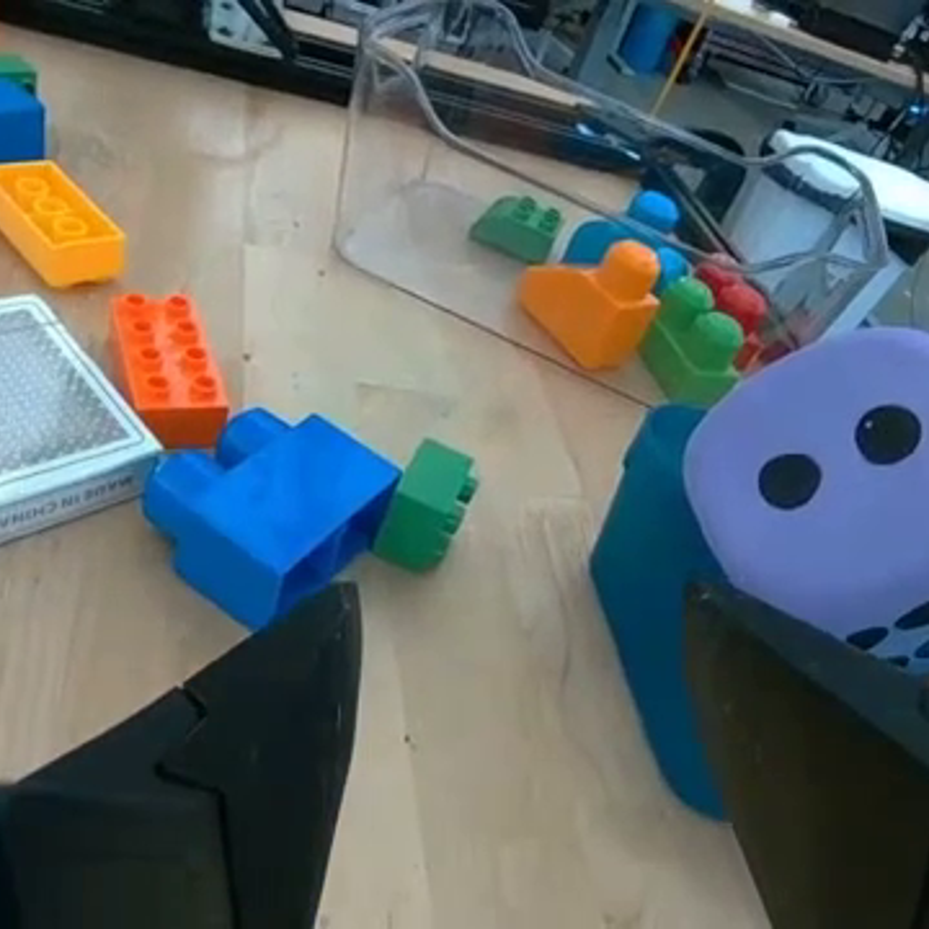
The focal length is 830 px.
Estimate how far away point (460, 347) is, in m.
0.40
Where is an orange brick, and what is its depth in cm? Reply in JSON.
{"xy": [169, 367], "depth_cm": 29.8}
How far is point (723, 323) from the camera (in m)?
0.42
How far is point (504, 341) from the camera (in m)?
0.42
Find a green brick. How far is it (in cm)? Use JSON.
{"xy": [432, 504], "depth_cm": 27.0}
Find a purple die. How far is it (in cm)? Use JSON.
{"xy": [878, 496], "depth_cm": 20.7}
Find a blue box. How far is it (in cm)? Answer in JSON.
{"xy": [656, 620], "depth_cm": 25.8}
